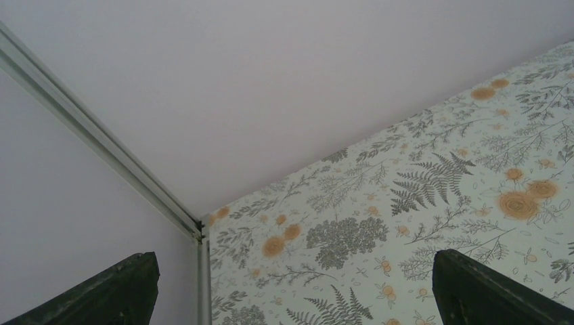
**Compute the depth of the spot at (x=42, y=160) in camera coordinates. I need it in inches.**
14.6 in

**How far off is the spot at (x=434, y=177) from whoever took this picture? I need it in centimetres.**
47.5 cm

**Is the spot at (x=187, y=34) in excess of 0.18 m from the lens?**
Yes

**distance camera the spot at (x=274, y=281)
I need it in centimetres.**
45.4 cm

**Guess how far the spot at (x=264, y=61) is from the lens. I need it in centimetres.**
48.7 cm

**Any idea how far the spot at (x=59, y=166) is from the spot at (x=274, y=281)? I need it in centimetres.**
34.5 cm

